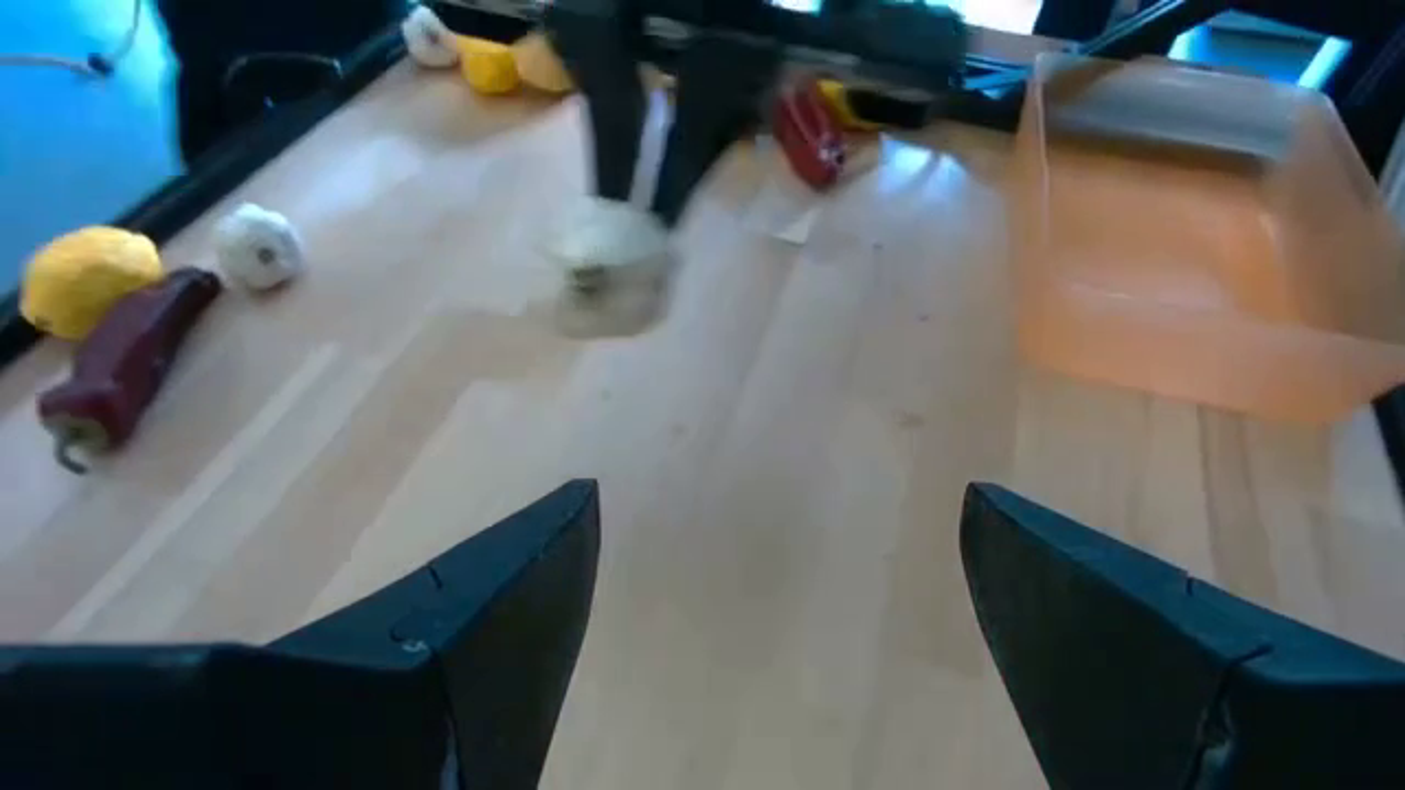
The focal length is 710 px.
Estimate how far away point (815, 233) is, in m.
0.469
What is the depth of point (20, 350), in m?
0.384
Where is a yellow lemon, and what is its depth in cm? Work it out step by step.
Location: (99, 262)
Opposite edges: (58, 239), (108, 305)
Size in pixels = sqrt((108 - 58)^2 + (305 - 239)^2) = 83 px
Actual size: about 4.3 cm
Depth = focal length * actual size / size in pixels = 710 * 4.3 / 83 = 36.8 cm
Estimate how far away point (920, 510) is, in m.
0.339
